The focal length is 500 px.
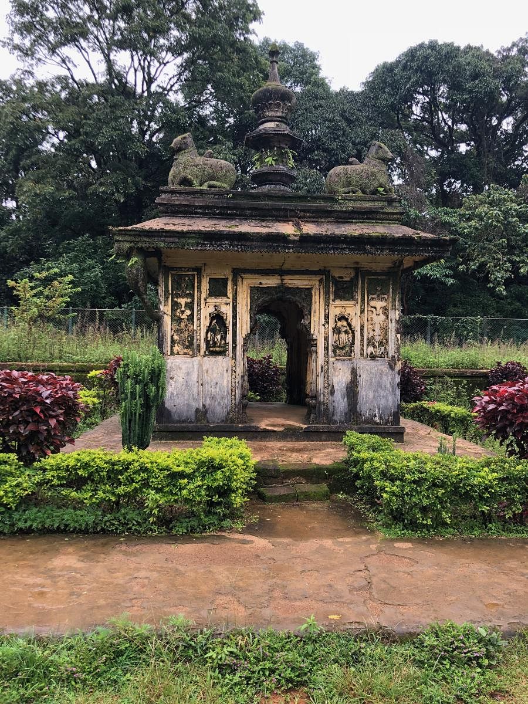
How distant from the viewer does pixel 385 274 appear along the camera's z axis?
24.7 ft

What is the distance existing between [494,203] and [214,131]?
41.5 ft

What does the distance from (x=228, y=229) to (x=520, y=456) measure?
449 centimetres

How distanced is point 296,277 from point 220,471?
3.68 metres

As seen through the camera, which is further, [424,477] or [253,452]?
[253,452]

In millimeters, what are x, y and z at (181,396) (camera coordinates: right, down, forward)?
(-1208, 649, 7258)

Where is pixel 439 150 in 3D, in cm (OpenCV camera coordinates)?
(969, -1115, 2739)

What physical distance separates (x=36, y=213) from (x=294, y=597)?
21.6 metres

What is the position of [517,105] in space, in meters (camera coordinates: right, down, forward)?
(12.96, -12.57, 25.30)

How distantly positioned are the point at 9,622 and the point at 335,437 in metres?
5.11

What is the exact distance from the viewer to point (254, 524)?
4.78 meters

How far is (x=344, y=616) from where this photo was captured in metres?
3.08

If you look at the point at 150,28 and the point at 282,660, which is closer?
the point at 282,660

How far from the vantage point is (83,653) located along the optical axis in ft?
8.77

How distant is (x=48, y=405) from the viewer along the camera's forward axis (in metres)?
4.87

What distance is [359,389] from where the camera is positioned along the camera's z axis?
24.4 ft

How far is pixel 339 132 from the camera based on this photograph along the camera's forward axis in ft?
78.8

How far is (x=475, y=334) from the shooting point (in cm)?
1720

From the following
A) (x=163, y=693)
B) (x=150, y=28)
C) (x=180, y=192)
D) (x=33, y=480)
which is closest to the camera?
(x=163, y=693)

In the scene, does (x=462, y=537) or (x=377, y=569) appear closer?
(x=377, y=569)

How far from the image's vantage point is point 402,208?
26.1ft

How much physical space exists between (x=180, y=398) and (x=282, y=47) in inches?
1092

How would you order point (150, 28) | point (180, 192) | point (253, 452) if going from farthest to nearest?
point (150, 28) → point (180, 192) → point (253, 452)
